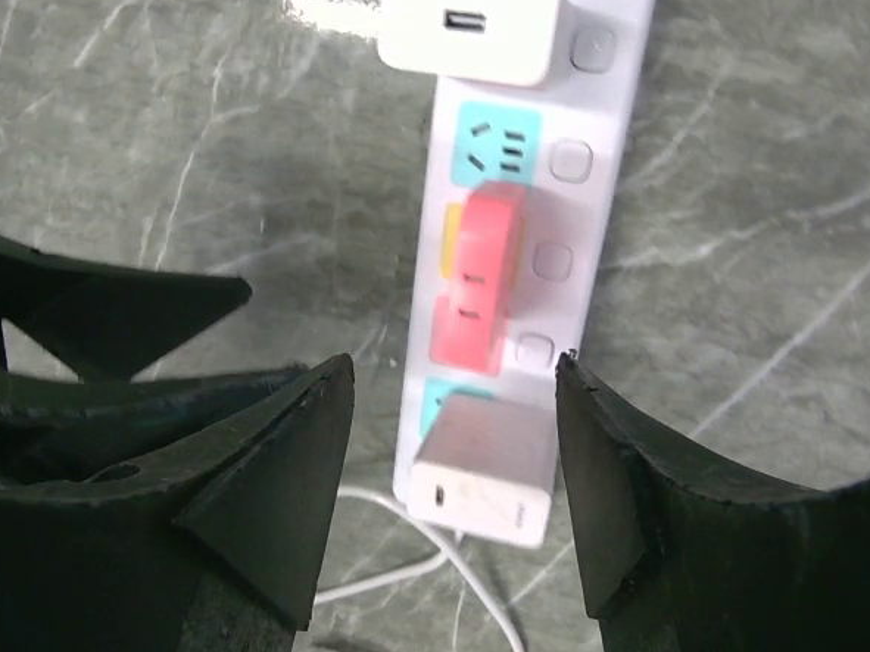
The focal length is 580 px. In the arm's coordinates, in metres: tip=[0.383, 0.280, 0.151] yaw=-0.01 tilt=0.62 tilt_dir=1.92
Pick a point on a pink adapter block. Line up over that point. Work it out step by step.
Pink adapter block: at (471, 309)
Spot straight below the gripper: (494, 310)
Gap right in the image: about -0.008 m
Gap up in the image: about 0.000 m
Image right, in the arm's axes = (cos(yaw), sin(yaw)) = (cos(-0.01), sin(-0.01)) = (1.000, -0.010)
Image up, in the arm's axes = (-sin(yaw), cos(yaw)) = (0.010, 1.000)
Move = gap right * image right + gap up * image up = -0.008 * (1.000, -0.010) + 0.000 * (0.010, 1.000) = (-0.008, 0.000) m
Goal = tip + move = (0.383, 0.280) + (-0.008, 0.000) = (0.375, 0.280) m
Distance to move = sqrt((-0.008)^2 + 0.000^2) = 0.008 m
Lined up before the move (within 0.02 m)? 0.008 < 0.02, so yes
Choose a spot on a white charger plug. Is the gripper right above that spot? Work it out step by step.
White charger plug: at (482, 479)
Spot straight below the gripper: (494, 310)
Gap right in the image: about -0.005 m
Gap up in the image: about -0.067 m
Image right, in the arm's axes = (cos(yaw), sin(yaw)) = (cos(-0.01), sin(-0.01)) = (1.000, -0.010)
Image up, in the arm's axes = (-sin(yaw), cos(yaw)) = (0.010, 1.000)
Move = gap right * image right + gap up * image up = -0.005 * (1.000, -0.010) + (-0.067) * (0.010, 1.000) = (-0.006, -0.067) m
Goal = tip + move = (0.383, 0.280) + (-0.006, -0.067) = (0.377, 0.213) m
Distance to move = sqrt((-0.006)^2 + (-0.067)^2) = 0.067 m
Lined up (within 0.02 m)? 0.067 >= 0.02, so no
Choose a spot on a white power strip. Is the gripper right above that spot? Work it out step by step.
White power strip: at (546, 139)
Spot straight below the gripper: (494, 310)
Gap right in the image: about 0.007 m
Gap up in the image: about 0.054 m
Image right, in the arm's axes = (cos(yaw), sin(yaw)) = (cos(-0.01), sin(-0.01)) = (1.000, -0.010)
Image up, in the arm's axes = (-sin(yaw), cos(yaw)) = (0.010, 1.000)
Move = gap right * image right + gap up * image up = 0.007 * (1.000, -0.010) + 0.054 * (0.010, 1.000) = (0.008, 0.054) m
Goal = tip + move = (0.383, 0.280) + (0.008, 0.054) = (0.391, 0.334) m
Distance to move = sqrt(0.008^2 + 0.054^2) = 0.055 m
Lined up (within 0.02 m)? 0.055 >= 0.02, so no
